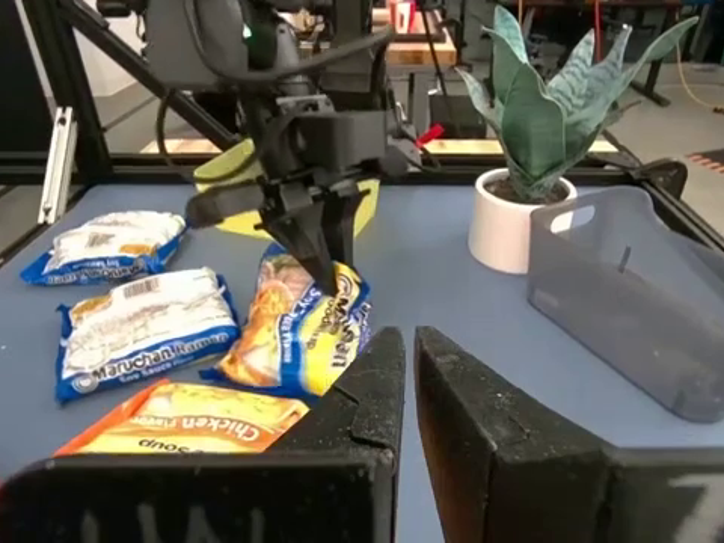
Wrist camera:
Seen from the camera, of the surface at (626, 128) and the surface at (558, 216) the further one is the surface at (626, 128).
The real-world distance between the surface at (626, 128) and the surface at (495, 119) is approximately 342.9 cm.
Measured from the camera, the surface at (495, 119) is 42.8 cm away.
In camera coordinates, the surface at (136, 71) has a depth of 59.5 cm.
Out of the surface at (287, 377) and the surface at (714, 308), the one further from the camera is the surface at (714, 308).
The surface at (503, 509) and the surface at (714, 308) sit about 46.2 cm from each other.
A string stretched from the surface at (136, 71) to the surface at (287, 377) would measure 46.1 cm.
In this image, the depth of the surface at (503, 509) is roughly 5.6 cm.
